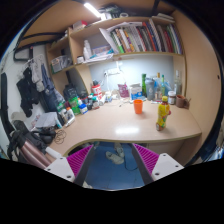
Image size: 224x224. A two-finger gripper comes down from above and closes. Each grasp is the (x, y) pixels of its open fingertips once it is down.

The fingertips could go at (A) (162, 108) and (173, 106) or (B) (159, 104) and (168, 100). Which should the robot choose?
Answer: B

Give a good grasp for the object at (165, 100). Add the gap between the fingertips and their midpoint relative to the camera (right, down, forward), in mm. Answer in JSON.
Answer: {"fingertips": [[159, 101], [170, 104]], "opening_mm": 69, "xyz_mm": [271, -43, 392]}

